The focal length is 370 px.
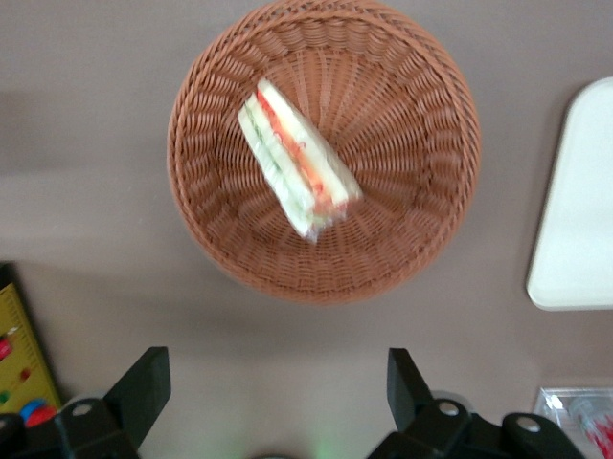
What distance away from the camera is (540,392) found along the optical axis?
0.532 m

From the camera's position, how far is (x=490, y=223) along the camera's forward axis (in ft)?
1.402

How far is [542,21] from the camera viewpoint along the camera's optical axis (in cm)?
34.5

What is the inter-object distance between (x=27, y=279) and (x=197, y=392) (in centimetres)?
27.1

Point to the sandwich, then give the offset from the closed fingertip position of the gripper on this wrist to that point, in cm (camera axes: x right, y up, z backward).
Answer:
(296,157), offset (0.2, 11.5, -13.9)

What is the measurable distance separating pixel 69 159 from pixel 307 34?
287 mm

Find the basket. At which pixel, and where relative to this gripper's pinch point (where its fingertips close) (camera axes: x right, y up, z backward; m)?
(421, 230), offset (0.131, 0.056, -0.229)

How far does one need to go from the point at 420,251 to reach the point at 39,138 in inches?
16.64

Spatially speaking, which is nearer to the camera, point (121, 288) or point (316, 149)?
point (316, 149)

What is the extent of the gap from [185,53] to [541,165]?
1.274ft

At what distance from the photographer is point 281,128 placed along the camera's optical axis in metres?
0.317

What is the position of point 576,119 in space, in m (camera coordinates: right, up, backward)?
(0.273, 0.118, -0.378)

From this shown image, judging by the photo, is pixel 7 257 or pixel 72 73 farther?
pixel 7 257

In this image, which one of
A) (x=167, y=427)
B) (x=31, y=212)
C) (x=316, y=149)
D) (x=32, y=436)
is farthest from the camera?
(x=167, y=427)

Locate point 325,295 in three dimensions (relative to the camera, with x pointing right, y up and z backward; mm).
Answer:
(18, -68, -409)

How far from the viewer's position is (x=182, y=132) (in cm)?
33.4

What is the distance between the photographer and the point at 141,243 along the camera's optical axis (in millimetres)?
444

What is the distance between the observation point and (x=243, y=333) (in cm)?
49.6

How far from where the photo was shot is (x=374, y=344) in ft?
1.644
